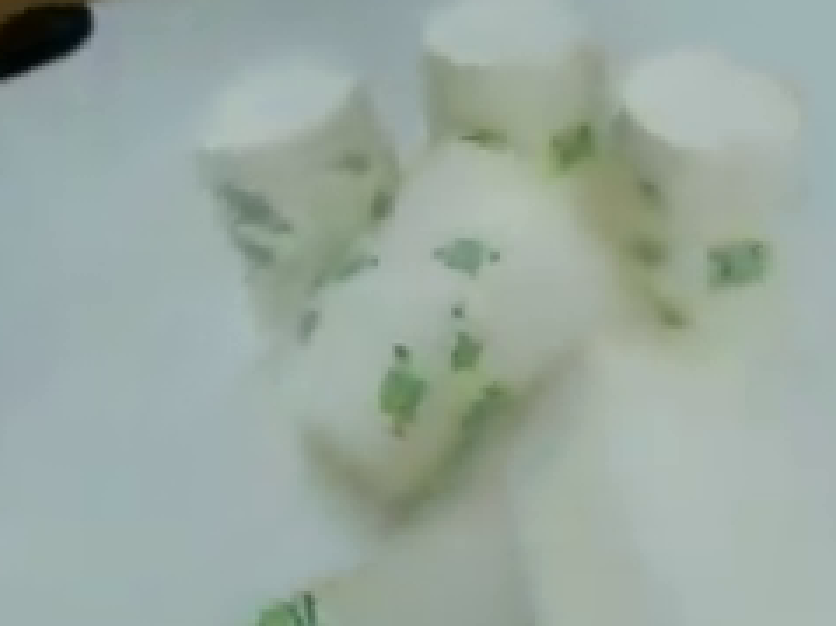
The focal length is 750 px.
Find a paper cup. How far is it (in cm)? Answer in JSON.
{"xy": [299, 152], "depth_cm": 20.0}
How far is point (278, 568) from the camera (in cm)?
21.1
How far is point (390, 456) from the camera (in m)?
0.182
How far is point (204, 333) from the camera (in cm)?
27.2
